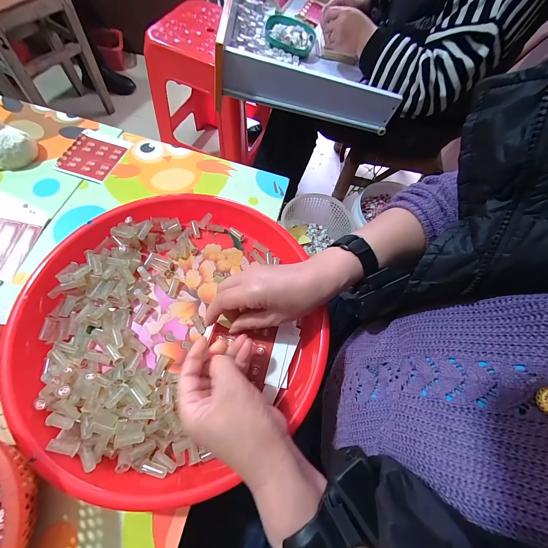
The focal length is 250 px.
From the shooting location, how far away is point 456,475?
0.524 ft

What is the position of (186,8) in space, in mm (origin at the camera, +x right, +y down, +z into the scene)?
(-269, -818, 779)

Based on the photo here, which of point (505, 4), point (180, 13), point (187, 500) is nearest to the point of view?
point (187, 500)

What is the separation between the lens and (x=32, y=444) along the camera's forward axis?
21.9cm

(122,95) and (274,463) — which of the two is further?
(122,95)

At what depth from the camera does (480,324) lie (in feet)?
0.631

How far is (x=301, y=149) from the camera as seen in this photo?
2.523ft

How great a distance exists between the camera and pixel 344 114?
0.586m

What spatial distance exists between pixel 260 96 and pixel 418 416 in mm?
640

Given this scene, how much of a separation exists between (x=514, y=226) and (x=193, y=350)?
27.7cm

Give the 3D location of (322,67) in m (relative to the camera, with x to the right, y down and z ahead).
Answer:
(0.130, -0.556, 0.682)

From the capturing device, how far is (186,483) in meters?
0.226

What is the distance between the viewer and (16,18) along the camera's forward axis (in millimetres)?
815

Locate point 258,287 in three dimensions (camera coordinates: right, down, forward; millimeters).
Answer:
(-15, 13, 252)

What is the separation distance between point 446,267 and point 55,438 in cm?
36.7

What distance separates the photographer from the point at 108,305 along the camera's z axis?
29.7 centimetres

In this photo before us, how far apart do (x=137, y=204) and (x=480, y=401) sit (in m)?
0.398

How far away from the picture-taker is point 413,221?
0.951 ft

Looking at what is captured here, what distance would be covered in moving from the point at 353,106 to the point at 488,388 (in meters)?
0.602

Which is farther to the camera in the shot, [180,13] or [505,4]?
[180,13]

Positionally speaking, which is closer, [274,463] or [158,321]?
[274,463]

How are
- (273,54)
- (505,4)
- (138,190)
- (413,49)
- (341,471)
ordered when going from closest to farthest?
(341,471) → (138,190) → (505,4) → (413,49) → (273,54)
